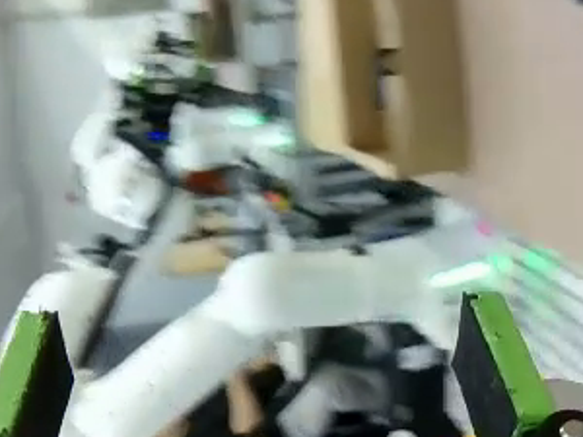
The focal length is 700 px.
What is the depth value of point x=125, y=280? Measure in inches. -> Approx. 43.8 inches
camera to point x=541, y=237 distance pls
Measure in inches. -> Approx. 23.4 inches
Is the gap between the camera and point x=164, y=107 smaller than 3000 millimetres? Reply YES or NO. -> YES
